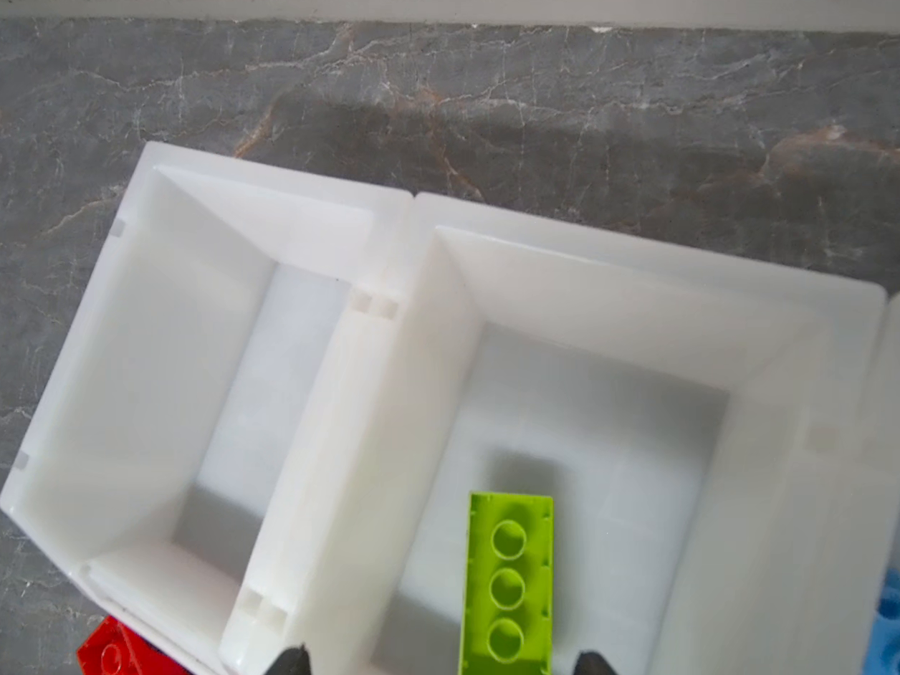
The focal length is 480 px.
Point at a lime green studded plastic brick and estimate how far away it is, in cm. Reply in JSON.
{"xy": [507, 596], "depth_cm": 15.6}
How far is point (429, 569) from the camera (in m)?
0.198
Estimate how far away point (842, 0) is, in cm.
20.7
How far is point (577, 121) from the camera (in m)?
0.220
